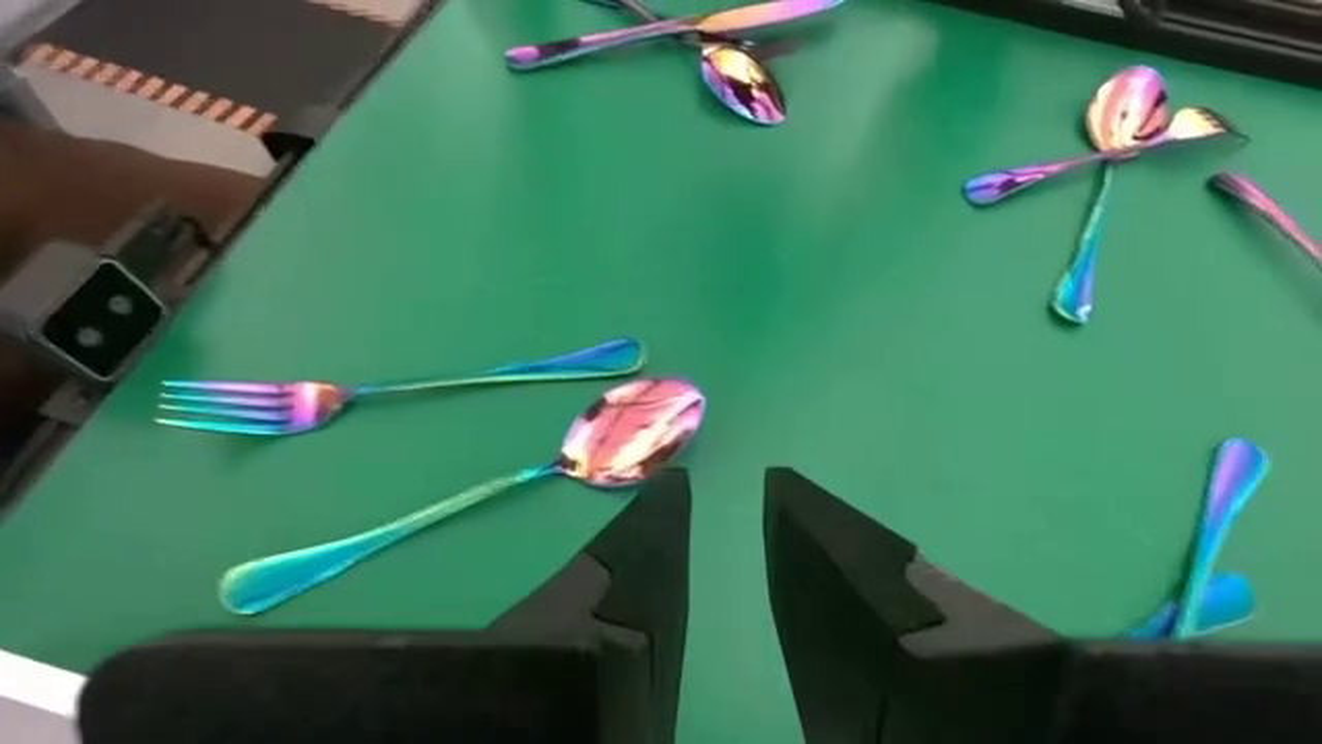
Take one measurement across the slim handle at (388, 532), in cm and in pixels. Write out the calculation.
True size ≈ 13.2 cm
Opposite edges: (222, 599), (552, 467)
Apparent size = sqrt((552 - 222)^2 + (599 - 467)^2) = 355 px
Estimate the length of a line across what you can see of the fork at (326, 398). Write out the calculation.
True size ≈ 20.9 cm
Opposite edges: (157, 414), (638, 369)
Apparent size = sqrt((638 - 157)^2 + (414 - 369)^2) = 483 px
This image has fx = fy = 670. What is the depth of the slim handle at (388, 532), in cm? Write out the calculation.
Depth = focal length * true size / apparent size = 670 * 13.2 / 355 = 24.9 cm
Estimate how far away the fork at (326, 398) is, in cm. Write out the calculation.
Depth = focal length * true size / apparent size = 670 * 20.9 / 483 = 29.0 cm
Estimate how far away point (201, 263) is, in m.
0.325
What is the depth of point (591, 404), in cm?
29.8
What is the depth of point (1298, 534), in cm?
28.2
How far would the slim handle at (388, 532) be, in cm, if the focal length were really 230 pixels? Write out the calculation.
Depth = focal length * true size / apparent size = 230 * 13.2 / 355 = 8.6 cm
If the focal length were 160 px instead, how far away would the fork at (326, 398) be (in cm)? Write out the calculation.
Depth = focal length * true size / apparent size = 160 * 20.9 / 483 = 6.9 cm
